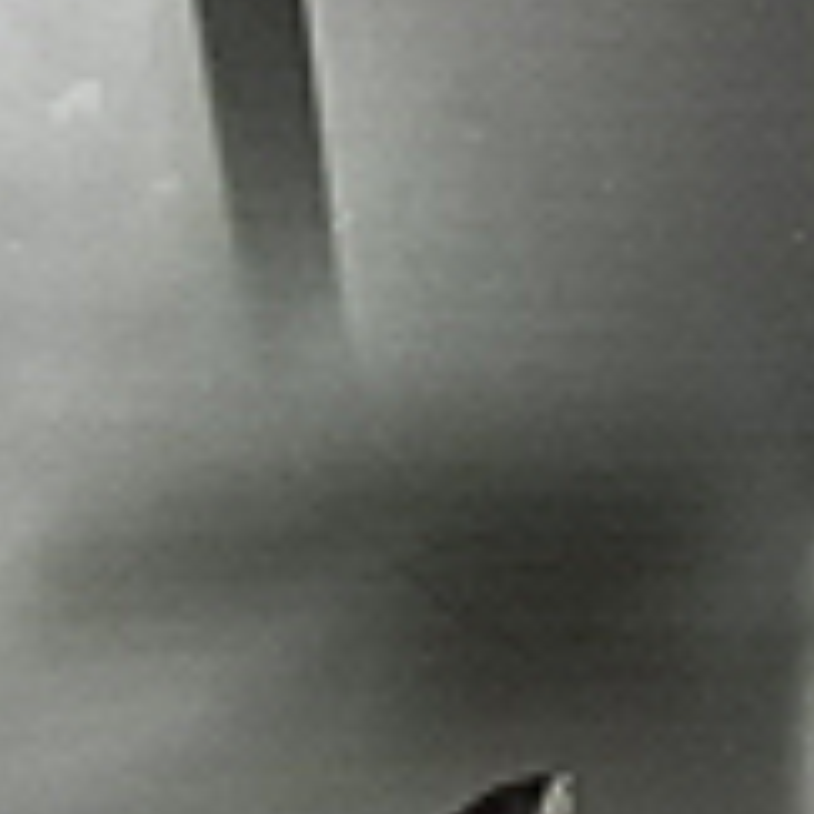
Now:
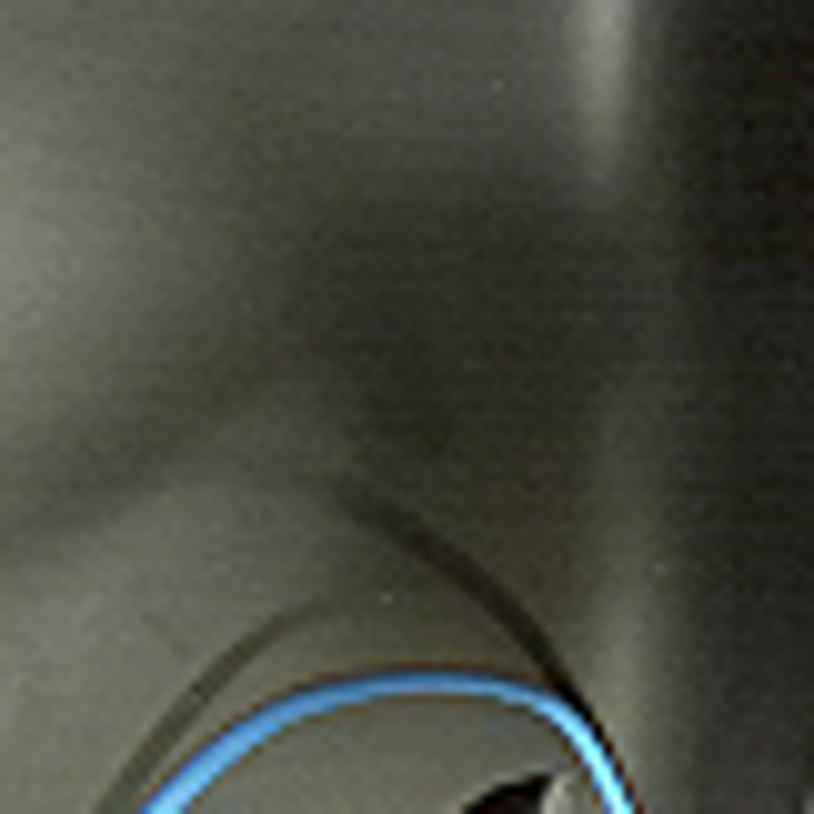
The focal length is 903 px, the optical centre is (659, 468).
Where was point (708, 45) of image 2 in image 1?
out of view
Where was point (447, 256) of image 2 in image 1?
out of view
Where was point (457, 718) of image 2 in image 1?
out of view
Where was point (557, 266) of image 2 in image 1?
out of view
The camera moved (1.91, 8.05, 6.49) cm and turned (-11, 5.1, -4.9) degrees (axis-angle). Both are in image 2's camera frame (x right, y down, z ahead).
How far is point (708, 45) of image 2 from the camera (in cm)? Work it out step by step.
Same point in image 1: out of view, so can't triangulate
Depth by eye ≈ 13.6 cm
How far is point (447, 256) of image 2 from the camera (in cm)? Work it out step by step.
Same point in image 1: out of view, so can't triangulate
Depth by eye ≈ 13.9 cm
